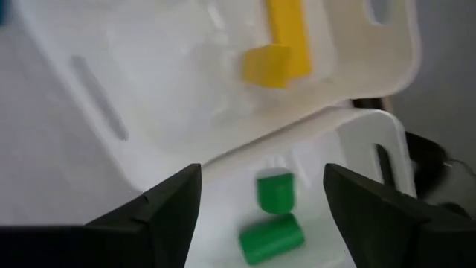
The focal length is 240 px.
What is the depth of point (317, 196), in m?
0.258
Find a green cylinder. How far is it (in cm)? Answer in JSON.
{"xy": [275, 237], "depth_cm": 23.9}
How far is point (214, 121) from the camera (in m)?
0.222
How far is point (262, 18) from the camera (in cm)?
20.6
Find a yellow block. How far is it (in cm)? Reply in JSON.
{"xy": [294, 28], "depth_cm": 19.7}
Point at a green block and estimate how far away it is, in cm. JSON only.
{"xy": [277, 185], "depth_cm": 23.3}
